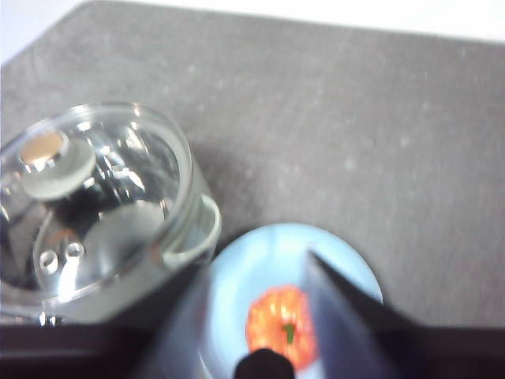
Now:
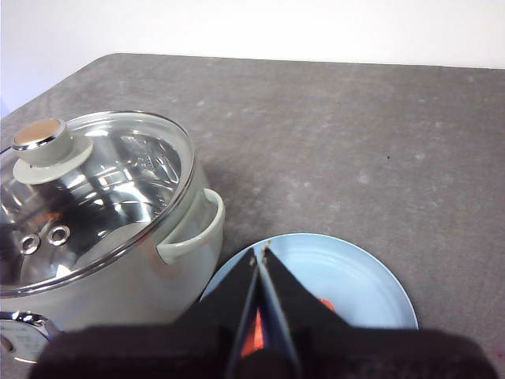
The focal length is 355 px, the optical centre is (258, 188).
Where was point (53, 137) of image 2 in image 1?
[59, 154]
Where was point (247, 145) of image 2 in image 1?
[239, 122]
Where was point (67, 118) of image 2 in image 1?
[54, 81]
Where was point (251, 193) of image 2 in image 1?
[243, 176]
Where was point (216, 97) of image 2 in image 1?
[207, 62]
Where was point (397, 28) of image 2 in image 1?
out of view
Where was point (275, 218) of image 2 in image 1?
[267, 204]
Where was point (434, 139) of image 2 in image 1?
[420, 122]
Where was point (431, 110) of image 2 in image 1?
[420, 89]
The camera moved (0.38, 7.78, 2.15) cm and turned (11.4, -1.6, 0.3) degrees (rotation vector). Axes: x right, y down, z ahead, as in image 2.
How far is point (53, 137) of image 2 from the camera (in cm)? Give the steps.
Match in image 1: (59, 154)
Lens distortion: small
Corrected for the turn = (59, 154) rotated by (-11.4, 1.6, -0.3) degrees = (72, 226)
Parallax in y = 226 − 137 = 89 px
Pixels from centre = 226 − 188 = 38 px
Depth = (focal length × move down − pixels from centre × move ahead) ÷ parallax = (355 × 7.78 − 38 × 2.15) ÷ 89 = (2761.9 − 81.7) ÷ 89 = 2680.2 ÷ 89 = 30.1 cm
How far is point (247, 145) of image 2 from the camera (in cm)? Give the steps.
Match in image 1: (239, 122)
Lens distortion: small
Corrected for the turn = (239, 122) rotated by (-11.4, 1.6, -0.3) degrees = (249, 193)
Parallax in y = 193 − 145 = 48 px
Pixels from centre = 193 − 188 = 5 px
Depth = (focal length × move down − pixels from centre × move ahead) ÷ parallax = (355 × 7.78 − 5 × 2.15) ÷ 48 = (2761.9 − 10.75) ÷ 48 = 2751.15 ÷ 48 = 57.3 cm
